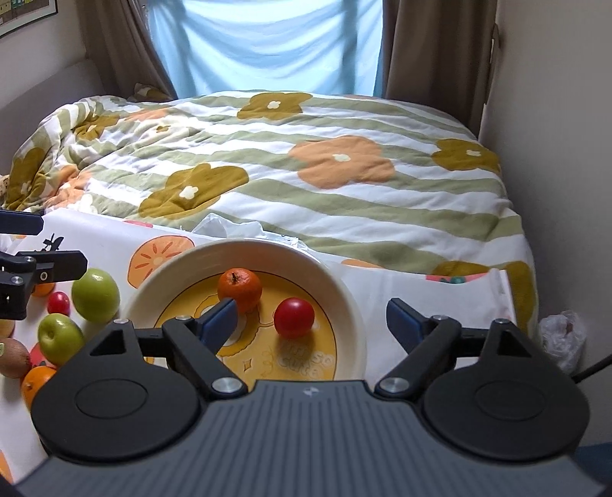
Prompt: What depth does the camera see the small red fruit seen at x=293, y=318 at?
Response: 8.3 in

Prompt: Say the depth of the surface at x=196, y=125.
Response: 38.2 in

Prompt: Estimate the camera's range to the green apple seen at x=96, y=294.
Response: 8.1 in

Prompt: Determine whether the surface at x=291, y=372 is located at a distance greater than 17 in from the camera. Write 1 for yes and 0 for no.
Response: 0

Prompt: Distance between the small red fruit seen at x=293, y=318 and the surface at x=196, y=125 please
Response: 39.1 in

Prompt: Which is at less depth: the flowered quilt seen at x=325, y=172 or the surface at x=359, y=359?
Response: the surface at x=359, y=359

